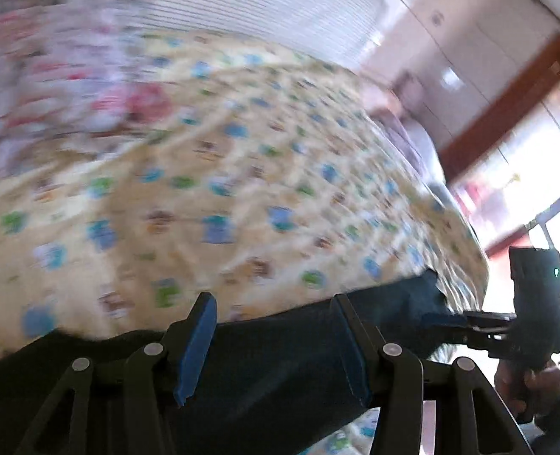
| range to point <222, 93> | 0.355 m |
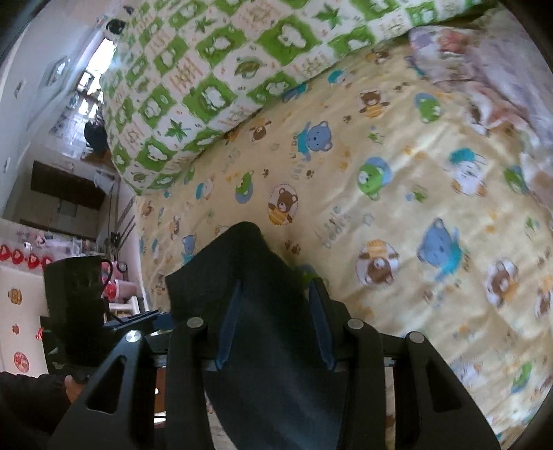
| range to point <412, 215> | 0.116 m |
